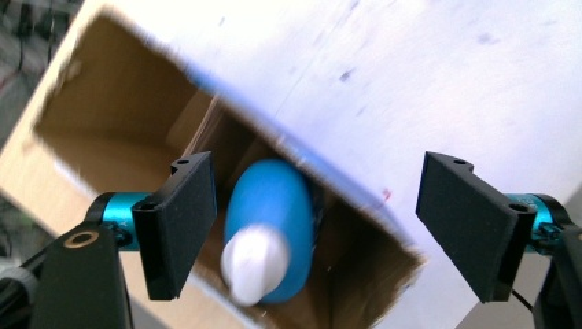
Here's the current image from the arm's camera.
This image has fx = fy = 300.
Question: Which border of the frame, right or left, lies furthest from the box located at x=128, y=117?
Answer: right

Question: Would the box located at x=128, y=117 sit on the left once the photo is rotated through 180 degrees?
Answer: no

